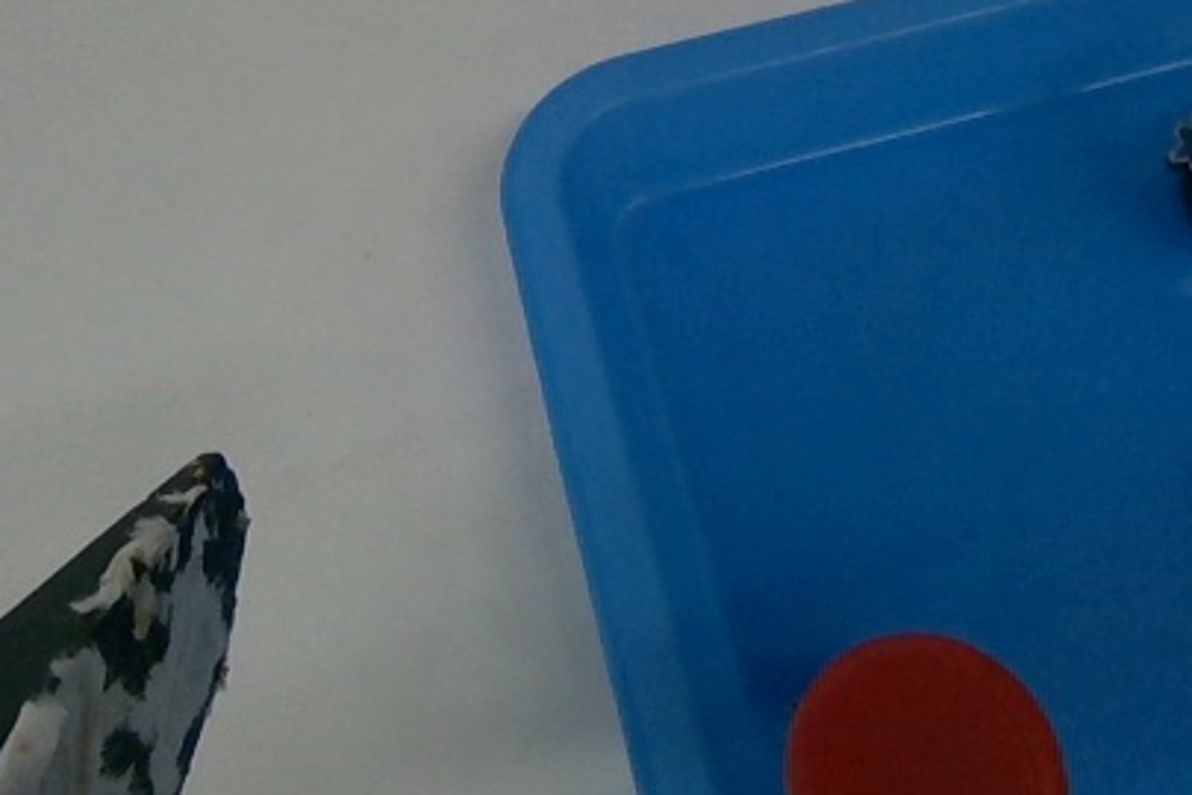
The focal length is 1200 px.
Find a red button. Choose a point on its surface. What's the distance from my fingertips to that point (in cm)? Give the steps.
Where the fingertips would meet: pixel (743, 502), depth ≈ 10.0 cm
Red button: pixel (925, 775), depth ≈ 16.2 cm
Ahead = object depth - fingertip depth = 16.2 - 10.0 = 6.2 cm
Right of the fingertips ≈ 3.0 cm
Down from the fingertips ≈ 5.1 cm
Straight-line distance = sqrt(ahead^2 + right^2 + down^2) = sqrt(6.2^2 + 3.0^2 + 5.1^2) = 8.6 cm
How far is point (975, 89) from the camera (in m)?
0.301
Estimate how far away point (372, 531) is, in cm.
26.3
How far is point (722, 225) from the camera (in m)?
0.294
